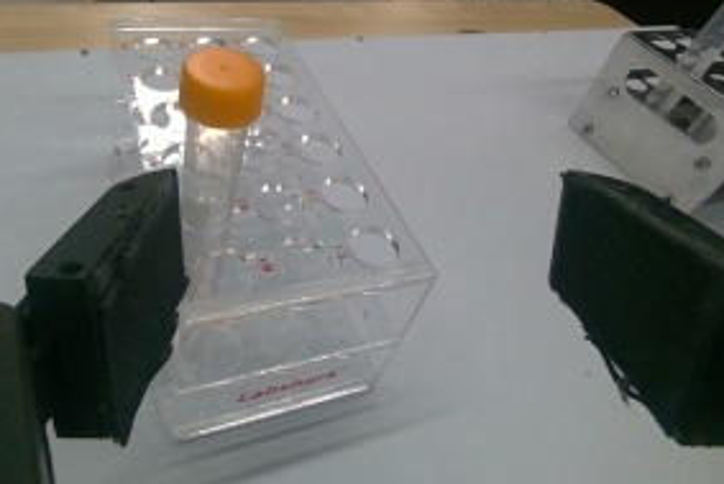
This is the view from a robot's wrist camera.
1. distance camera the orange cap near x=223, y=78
13.5 centimetres
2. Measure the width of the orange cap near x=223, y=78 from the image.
2.0 centimetres
